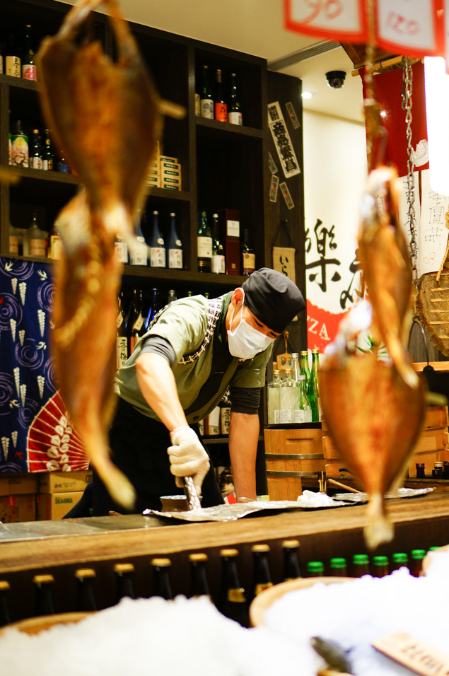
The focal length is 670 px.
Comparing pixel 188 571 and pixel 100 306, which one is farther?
pixel 188 571

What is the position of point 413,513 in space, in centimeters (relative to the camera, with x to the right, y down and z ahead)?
(42, 39, 149)

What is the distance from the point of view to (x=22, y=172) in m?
3.16

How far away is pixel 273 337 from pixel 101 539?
4.46 feet

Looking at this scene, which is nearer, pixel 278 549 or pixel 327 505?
pixel 278 549

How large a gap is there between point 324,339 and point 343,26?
172 inches

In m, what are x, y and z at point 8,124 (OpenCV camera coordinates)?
(-1.04, -1.03, 3.23)

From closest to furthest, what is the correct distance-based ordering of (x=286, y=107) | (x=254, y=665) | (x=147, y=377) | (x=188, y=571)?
(x=254, y=665), (x=188, y=571), (x=147, y=377), (x=286, y=107)

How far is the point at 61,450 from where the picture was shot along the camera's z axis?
130 inches

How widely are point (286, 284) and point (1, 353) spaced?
1.55 meters

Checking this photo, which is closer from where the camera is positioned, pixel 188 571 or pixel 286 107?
pixel 188 571

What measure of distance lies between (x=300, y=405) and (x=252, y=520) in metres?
2.24

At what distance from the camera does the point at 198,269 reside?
3915mm

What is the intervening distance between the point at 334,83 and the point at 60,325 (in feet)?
14.7

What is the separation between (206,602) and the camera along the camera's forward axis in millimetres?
932

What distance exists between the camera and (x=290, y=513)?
1.54 meters

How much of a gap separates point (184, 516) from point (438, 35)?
1.05 metres

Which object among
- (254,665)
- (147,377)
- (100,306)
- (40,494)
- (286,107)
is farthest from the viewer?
(286,107)

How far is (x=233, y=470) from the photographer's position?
274cm

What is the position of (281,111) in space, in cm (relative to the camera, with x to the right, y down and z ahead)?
(39, -153, 454)

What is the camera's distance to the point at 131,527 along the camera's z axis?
1434 millimetres

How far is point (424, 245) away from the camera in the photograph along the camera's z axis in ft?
8.01

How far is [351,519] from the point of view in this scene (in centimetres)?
143
